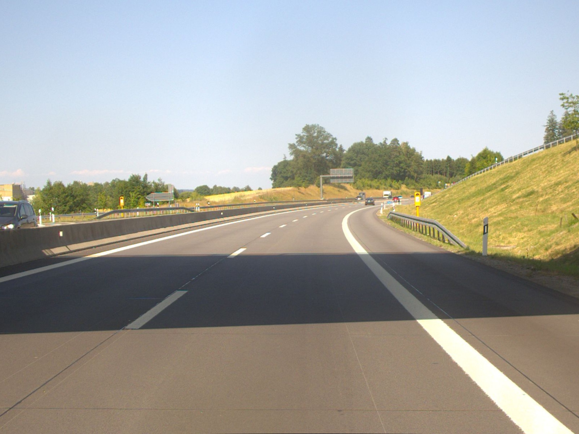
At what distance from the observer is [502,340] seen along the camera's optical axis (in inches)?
532

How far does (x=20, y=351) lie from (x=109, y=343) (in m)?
1.03

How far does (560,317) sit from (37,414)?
30.1ft

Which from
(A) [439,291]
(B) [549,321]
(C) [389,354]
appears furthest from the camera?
(A) [439,291]

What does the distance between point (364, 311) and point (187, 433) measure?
906 centimetres

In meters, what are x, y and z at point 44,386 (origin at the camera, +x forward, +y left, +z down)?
(10.05, 1.98, 1.36)

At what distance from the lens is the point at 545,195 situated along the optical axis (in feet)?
261

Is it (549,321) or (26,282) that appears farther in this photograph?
(26,282)

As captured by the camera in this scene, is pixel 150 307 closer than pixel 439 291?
Yes

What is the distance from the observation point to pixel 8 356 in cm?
1199

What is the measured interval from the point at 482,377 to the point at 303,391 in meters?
1.71

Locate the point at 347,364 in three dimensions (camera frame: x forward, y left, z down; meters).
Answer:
(11.58, -0.55, 1.37)

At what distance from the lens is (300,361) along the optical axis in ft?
38.6

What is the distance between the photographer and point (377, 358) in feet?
39.1

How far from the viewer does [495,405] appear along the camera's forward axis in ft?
30.4

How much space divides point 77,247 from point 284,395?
82.8ft

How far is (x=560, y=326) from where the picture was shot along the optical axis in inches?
597

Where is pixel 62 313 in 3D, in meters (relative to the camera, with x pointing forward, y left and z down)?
(16.48, 3.01, 1.27)

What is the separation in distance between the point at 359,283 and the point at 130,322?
786 centimetres

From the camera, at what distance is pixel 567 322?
1578 cm

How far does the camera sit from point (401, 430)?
27.1ft

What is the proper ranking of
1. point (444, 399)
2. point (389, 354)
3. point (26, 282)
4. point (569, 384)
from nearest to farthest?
point (444, 399) → point (569, 384) → point (389, 354) → point (26, 282)

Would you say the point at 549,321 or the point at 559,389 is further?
the point at 549,321
